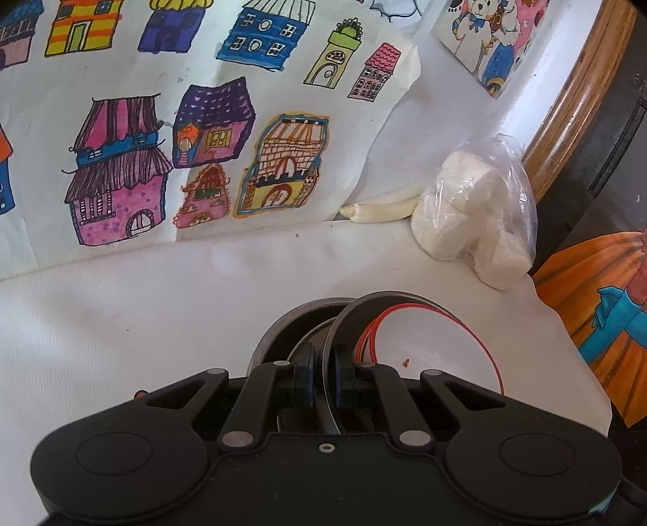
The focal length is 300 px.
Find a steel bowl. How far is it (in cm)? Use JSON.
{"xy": [279, 332], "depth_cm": 17.2}
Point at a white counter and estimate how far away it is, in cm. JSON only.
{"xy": [142, 308], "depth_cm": 17.4}
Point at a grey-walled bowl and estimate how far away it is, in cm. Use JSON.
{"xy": [356, 320], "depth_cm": 15.3}
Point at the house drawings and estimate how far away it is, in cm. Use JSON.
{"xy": [214, 128], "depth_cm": 17.9}
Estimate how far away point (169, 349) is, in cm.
16.6
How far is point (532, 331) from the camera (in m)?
0.365
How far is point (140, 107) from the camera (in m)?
0.134
